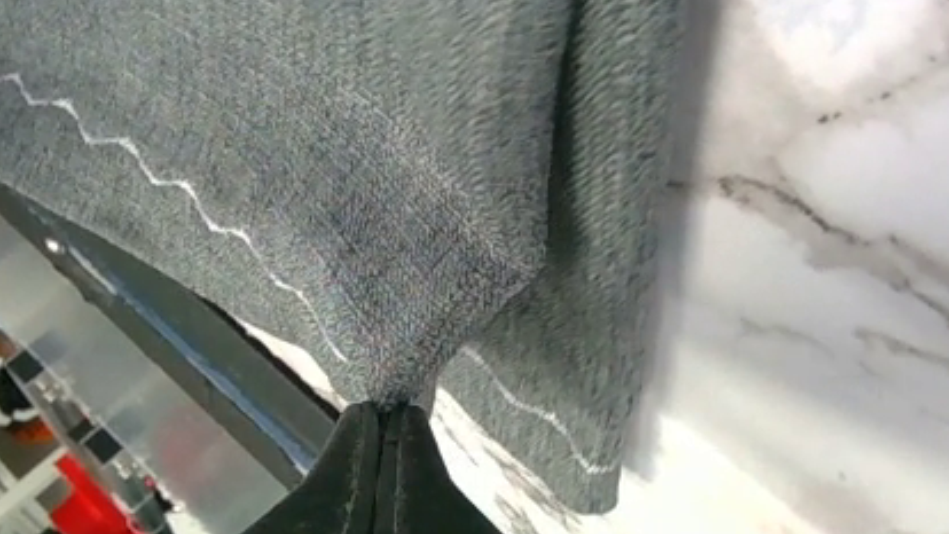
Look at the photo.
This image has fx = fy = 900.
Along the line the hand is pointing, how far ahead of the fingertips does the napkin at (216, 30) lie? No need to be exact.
About 7 centimeters
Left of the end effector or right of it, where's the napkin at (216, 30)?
Left
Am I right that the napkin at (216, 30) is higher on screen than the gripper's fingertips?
Yes
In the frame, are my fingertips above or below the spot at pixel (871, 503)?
Above
